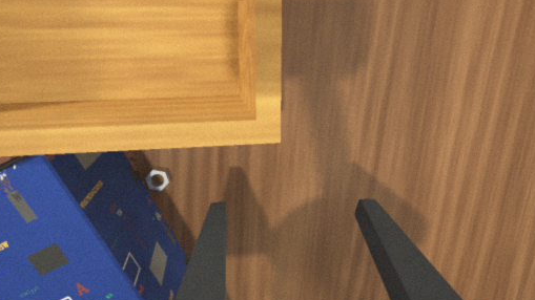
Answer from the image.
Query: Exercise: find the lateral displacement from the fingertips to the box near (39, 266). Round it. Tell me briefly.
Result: Should be 8 cm left.
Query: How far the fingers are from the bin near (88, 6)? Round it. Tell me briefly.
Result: 12 cm.
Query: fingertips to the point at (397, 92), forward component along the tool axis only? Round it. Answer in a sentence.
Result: I'd say 5 cm.
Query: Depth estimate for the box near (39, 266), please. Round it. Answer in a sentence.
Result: It's roughly 10 cm from the lens.
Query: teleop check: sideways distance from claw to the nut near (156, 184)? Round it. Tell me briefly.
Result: Around 6 cm left.
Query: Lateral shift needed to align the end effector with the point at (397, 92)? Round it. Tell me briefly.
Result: Approximately 6 cm right.
